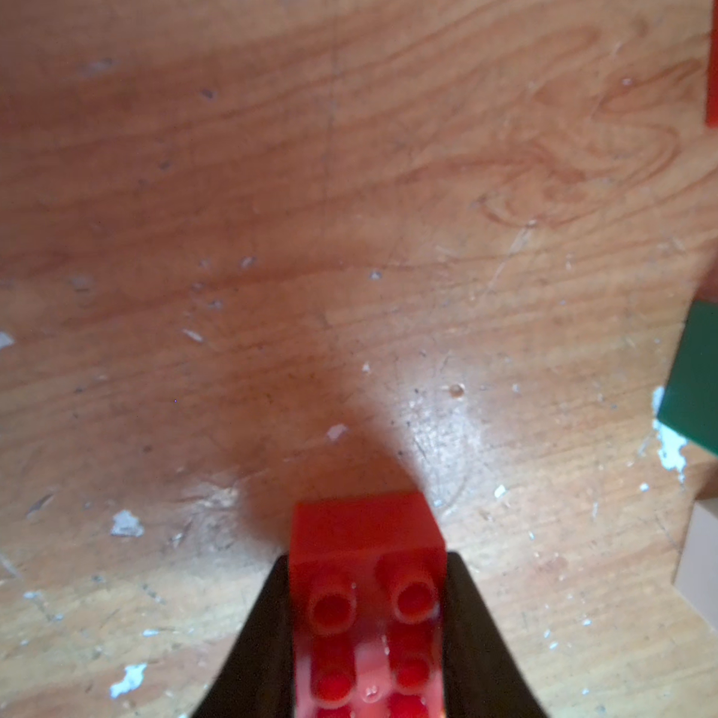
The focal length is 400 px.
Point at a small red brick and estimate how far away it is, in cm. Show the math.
Position in the image: (367, 523)
Edges: (292, 605), (440, 605)
Apparent span = 440 - 292 = 148 px
Actual span ≈ 3.0 cm
Distance from the camera = focal length * actual span / apparent span = 400 * 3.0 / 148 = 8.1 cm
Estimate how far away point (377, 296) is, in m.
0.08
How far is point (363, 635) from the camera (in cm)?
8.3
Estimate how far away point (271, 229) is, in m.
0.08
